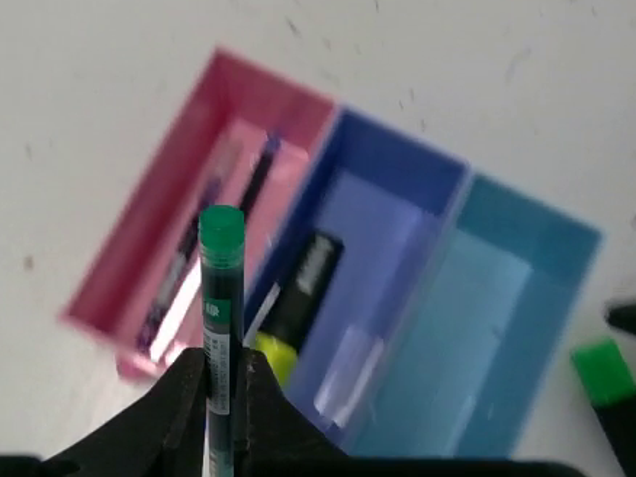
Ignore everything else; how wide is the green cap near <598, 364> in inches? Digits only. 1.0
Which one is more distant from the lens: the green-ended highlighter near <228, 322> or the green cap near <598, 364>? green cap
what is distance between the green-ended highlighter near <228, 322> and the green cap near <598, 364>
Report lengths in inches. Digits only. 11.7
